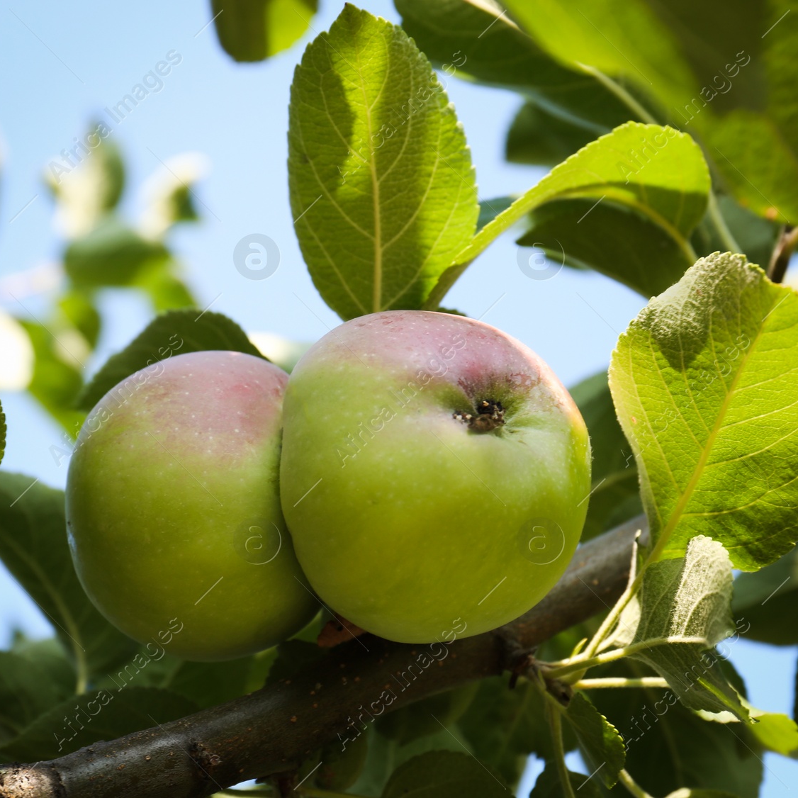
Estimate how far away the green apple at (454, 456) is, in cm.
82.8
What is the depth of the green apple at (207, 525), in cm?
84.0
